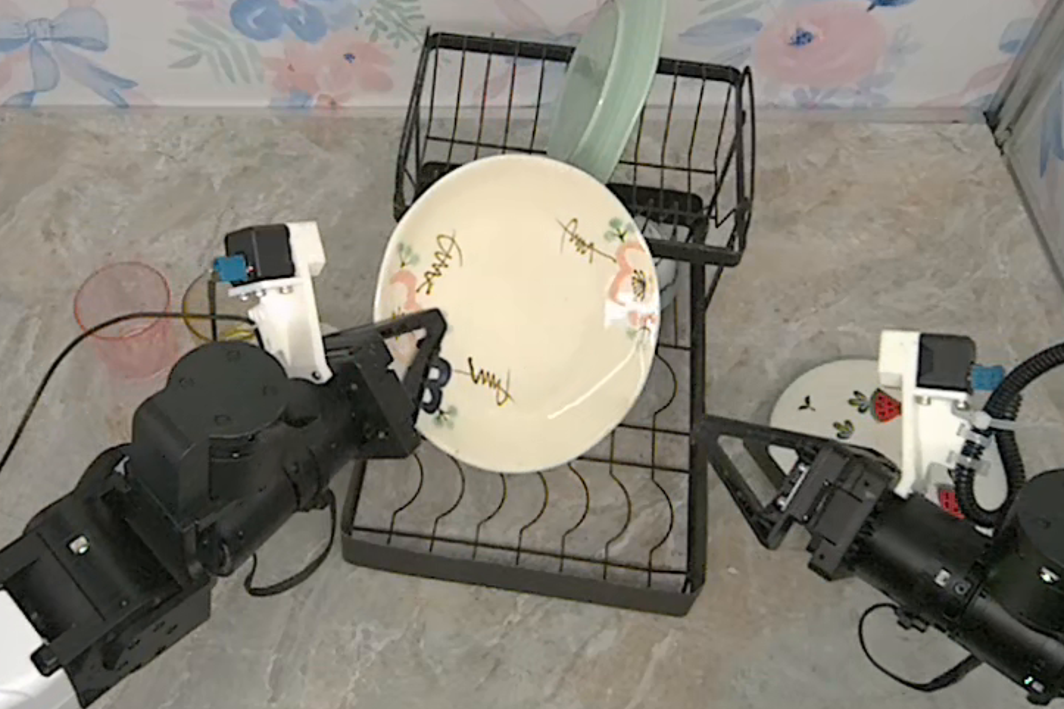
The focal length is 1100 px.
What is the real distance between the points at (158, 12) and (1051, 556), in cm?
95.2
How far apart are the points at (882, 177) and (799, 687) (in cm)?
56.7
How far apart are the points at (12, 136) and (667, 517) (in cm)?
79.8
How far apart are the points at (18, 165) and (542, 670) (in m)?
0.751
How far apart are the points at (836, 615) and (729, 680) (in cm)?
10.9
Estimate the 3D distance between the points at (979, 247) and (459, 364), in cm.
69.8
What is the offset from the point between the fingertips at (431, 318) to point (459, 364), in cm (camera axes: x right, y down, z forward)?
1.8, 2.9, 0.2
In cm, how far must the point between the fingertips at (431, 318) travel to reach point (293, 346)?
11.1
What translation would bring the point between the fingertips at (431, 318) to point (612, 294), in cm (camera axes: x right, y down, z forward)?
11.9, -1.3, 3.6
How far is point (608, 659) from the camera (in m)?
0.861
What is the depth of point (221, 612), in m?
0.877
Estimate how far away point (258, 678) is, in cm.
84.9
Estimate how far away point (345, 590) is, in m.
0.891
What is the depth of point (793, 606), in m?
0.888
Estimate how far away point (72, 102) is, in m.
1.255
